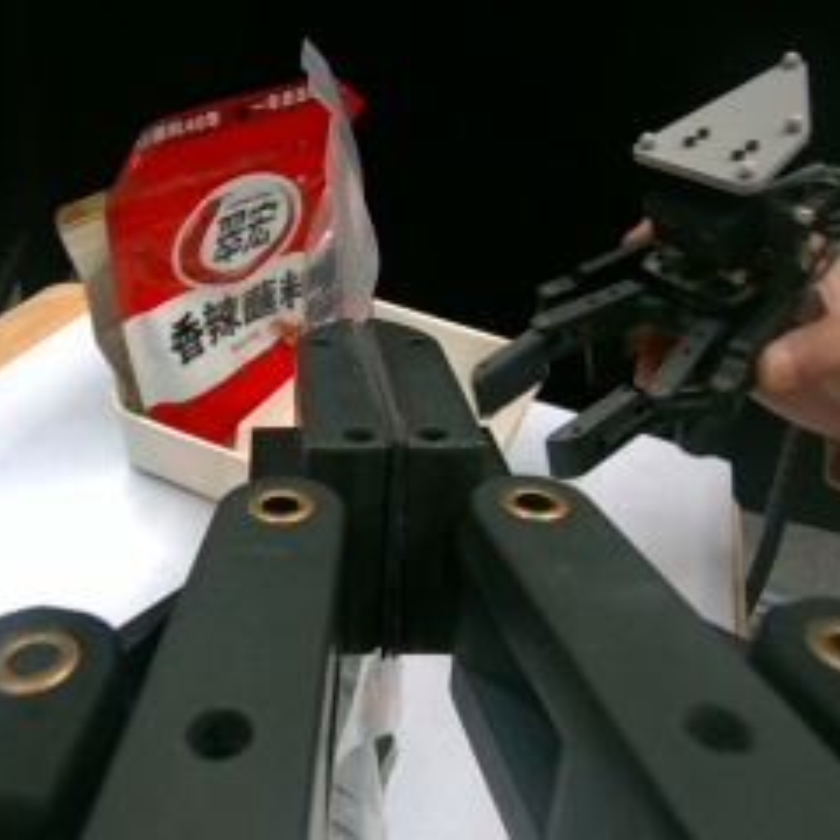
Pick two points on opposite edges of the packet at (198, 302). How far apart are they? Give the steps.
Actual span ≈ 18.1 cm
Opposite edges: (178, 427), (231, 99)
Span in the image = √((231 − 178)² + (427 − 99)²) = 332 px
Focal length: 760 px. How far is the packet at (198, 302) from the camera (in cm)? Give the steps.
Depth = focal length × actual span ÷ span in the image = 760 × 18.1 ÷ 332 = 41.4 cm
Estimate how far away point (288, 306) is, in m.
0.475
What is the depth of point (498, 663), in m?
0.080
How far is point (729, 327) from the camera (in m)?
0.301
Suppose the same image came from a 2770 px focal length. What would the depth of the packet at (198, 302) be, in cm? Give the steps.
Depth = focal length × actual span ÷ span in the image = 2770 × 18.1 ÷ 332 = 151.0 cm
